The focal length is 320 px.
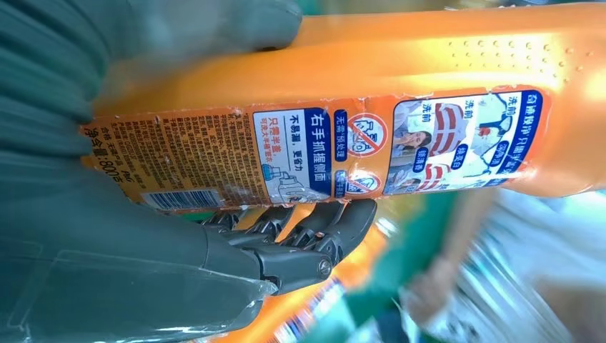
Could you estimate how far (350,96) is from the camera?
0.339ft

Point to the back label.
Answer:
(314, 150)

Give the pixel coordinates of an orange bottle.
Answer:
[400,65]
